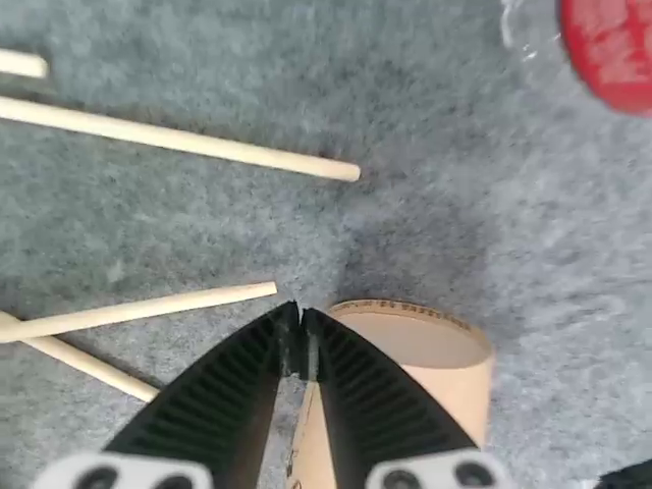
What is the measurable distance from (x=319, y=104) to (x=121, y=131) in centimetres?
6.0

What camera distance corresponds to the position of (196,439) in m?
0.083

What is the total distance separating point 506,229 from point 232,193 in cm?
9.8

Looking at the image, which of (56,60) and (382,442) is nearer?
(382,442)

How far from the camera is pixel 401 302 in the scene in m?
0.170

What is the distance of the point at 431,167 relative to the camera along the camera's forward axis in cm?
15.7

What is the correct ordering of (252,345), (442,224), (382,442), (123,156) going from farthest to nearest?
(442,224), (123,156), (252,345), (382,442)

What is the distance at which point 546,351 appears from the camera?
18.9cm

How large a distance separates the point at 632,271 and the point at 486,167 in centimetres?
7.7

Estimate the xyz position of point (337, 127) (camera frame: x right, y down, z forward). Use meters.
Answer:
(0.000, -0.038, 0.148)

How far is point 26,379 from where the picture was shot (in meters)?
0.164

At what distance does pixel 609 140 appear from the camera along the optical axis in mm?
161

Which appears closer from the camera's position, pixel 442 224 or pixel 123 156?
pixel 123 156

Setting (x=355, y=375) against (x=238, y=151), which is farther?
(x=238, y=151)

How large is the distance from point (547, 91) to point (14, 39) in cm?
16.2

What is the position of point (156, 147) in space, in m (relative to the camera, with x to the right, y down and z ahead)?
(-0.056, -0.030, 0.143)

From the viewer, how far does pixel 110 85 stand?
0.444ft

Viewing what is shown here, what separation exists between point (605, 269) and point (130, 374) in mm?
184

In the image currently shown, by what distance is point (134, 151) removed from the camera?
0.143 m

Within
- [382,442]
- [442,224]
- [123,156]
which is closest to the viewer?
[382,442]

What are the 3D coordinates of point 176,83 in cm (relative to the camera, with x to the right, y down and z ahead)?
(-4.8, -4.8, 13.8)

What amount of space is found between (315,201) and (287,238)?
1.6cm

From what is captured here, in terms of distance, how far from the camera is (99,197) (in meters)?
0.146
